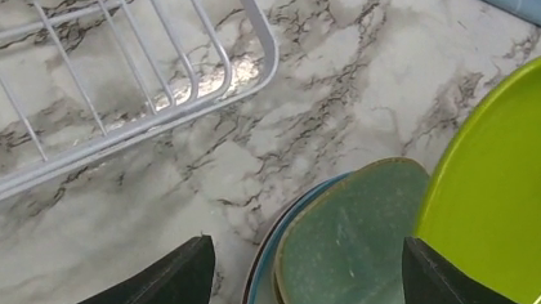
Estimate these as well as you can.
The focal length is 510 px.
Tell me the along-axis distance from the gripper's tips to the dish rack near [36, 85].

Something like 13.0 centimetres.

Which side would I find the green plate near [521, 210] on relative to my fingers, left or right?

Right, that's it.

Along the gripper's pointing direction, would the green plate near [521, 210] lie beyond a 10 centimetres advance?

no

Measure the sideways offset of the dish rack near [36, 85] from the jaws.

Roughly 14.8 centimetres left for the dish rack near [36, 85].

